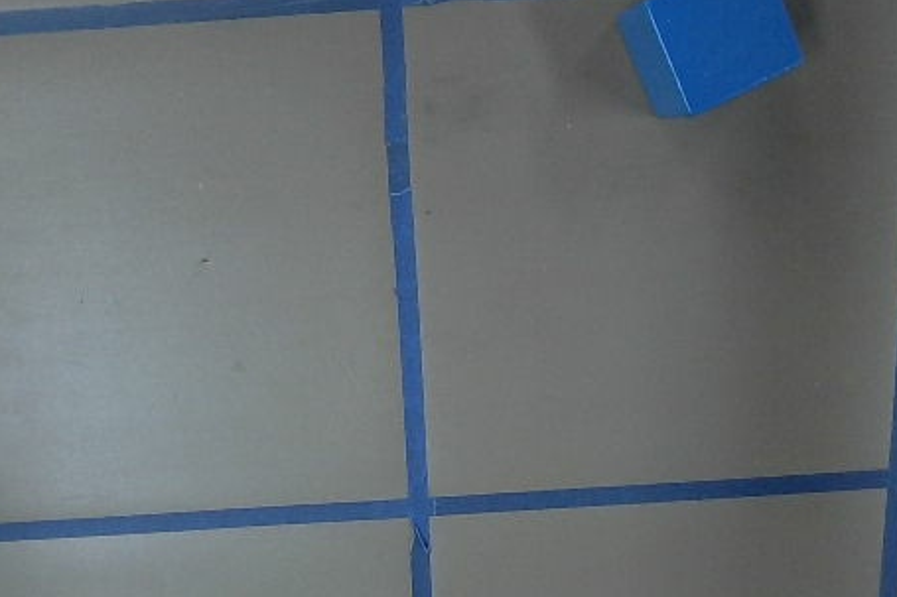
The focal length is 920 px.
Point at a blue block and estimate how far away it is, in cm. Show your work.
Pixel: (708, 40)
Endpoints: (638, 72), (783, 3)
Apparent size = sqrt((783 - 638)**2 + (72 - 3)**2) = 161 px
Physical size ~ 6.2 cm
Distance from the camera = focal length * physical size / apparent size = 920 * 6.2 / 161 = 35.4 cm
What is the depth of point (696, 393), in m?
0.442
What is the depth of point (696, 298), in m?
0.431
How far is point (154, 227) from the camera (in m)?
0.421
